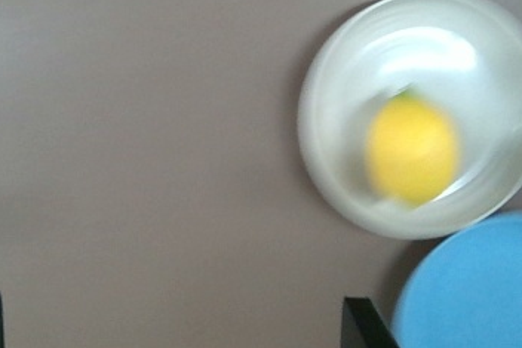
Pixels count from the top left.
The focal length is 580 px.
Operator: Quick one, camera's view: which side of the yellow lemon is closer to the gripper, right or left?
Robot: left
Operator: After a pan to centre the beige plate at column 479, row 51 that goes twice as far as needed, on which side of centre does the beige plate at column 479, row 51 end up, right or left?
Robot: left
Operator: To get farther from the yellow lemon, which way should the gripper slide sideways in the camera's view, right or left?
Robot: left
